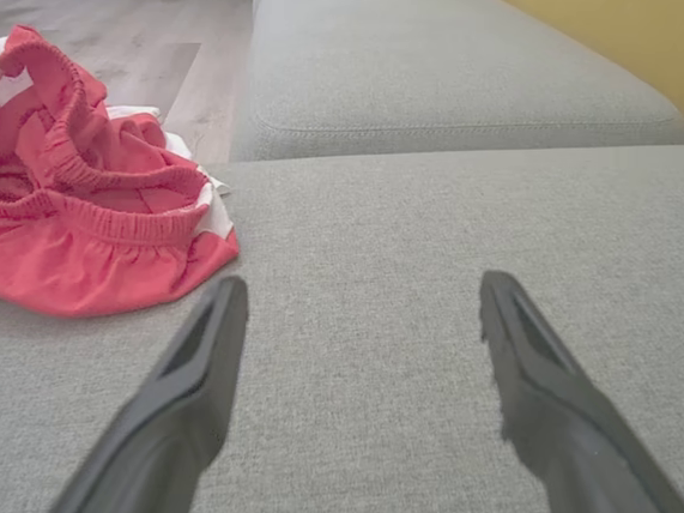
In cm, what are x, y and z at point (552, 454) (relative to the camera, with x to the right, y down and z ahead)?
(2.8, 2.6, 7.6)

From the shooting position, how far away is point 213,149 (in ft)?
4.767

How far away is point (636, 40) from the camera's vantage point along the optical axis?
86.6 centimetres

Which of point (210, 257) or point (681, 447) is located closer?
point (681, 447)

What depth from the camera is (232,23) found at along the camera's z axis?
272.0 centimetres

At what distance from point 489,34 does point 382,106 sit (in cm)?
33.0

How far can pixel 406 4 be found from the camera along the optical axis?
3.515ft

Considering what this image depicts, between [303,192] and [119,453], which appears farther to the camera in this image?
[303,192]

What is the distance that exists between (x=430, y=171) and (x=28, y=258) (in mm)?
283

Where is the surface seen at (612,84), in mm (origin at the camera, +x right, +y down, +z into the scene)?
(350, -223, 737)

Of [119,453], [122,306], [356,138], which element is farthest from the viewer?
[356,138]

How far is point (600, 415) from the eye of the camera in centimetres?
7.2

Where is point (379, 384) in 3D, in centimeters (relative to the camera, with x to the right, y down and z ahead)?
(1.7, 5.6, 26.0)

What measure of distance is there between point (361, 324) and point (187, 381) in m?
0.214

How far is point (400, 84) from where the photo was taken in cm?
70.6

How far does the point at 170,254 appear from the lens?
0.315 meters

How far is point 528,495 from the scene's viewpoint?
0.710 feet

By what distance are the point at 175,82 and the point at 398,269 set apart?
1.788 metres

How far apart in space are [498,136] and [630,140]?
0.544 feet

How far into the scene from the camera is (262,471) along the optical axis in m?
0.227

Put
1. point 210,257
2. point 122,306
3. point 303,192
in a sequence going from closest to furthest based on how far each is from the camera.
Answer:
1. point 122,306
2. point 210,257
3. point 303,192

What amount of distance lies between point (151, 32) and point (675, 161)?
2499mm

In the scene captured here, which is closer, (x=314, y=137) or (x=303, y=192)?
(x=303, y=192)
